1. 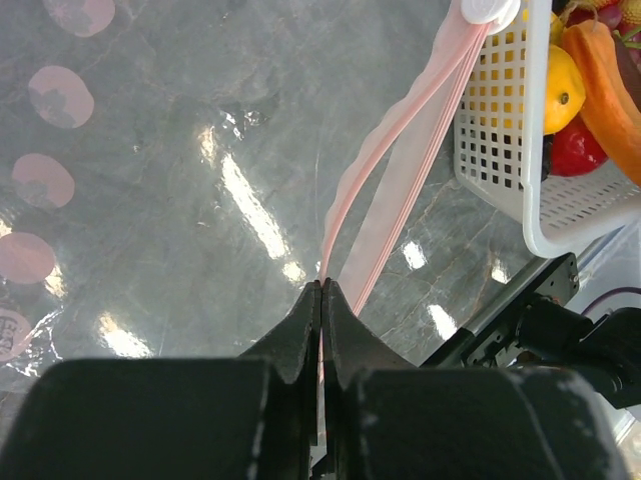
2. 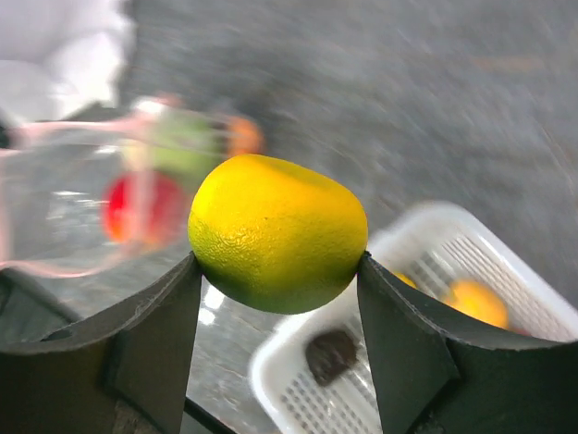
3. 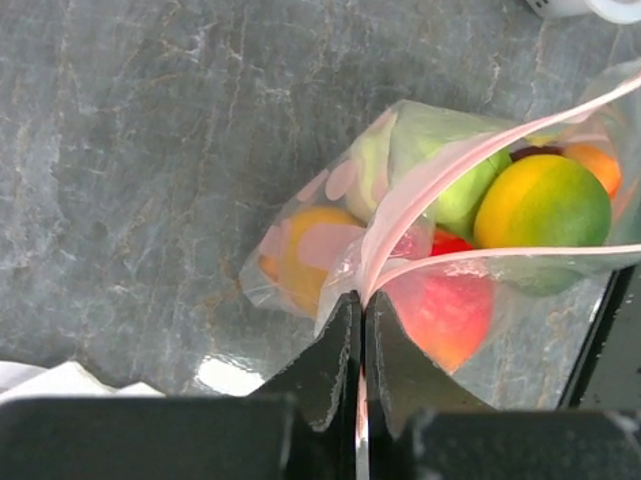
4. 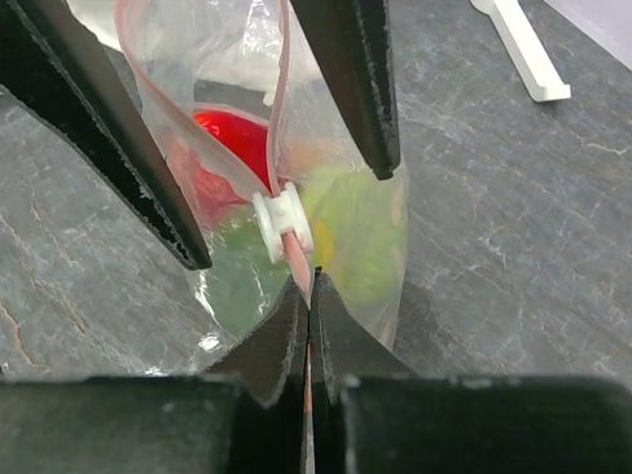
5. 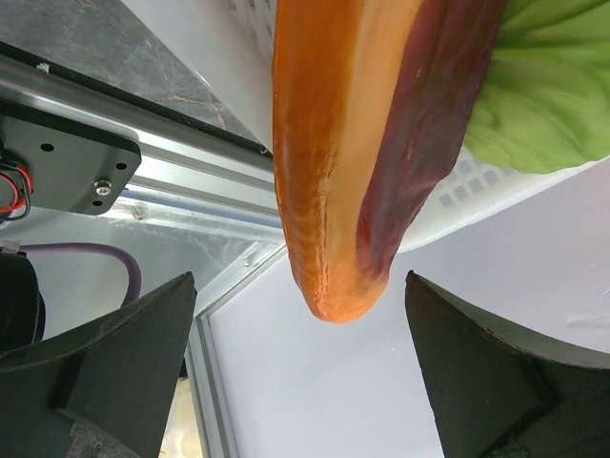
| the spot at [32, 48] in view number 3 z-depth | 39.2 cm. |
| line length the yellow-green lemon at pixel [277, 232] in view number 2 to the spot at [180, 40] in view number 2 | 47.8 cm. |
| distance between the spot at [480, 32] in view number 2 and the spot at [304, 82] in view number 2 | 20.4 cm. |
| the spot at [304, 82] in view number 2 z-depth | 45.3 cm. |
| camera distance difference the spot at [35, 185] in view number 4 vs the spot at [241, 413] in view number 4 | 43.3 cm. |
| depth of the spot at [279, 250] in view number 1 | 28.6 cm. |
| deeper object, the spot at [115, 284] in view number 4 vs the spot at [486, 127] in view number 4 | The spot at [486, 127] in view number 4. |
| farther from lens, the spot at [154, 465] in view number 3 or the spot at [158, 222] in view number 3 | The spot at [158, 222] in view number 3. |
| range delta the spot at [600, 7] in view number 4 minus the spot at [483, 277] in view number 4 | 14.3 cm. |
